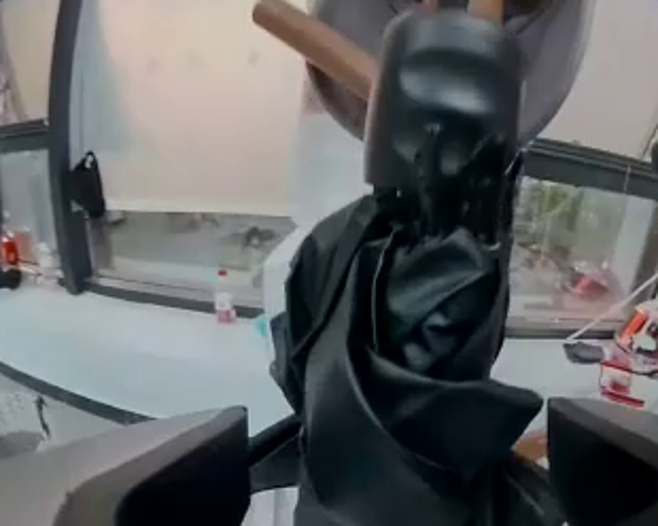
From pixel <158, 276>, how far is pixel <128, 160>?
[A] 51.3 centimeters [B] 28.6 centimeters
[A]

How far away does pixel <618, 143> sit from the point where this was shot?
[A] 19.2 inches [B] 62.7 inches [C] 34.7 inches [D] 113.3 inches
[C]

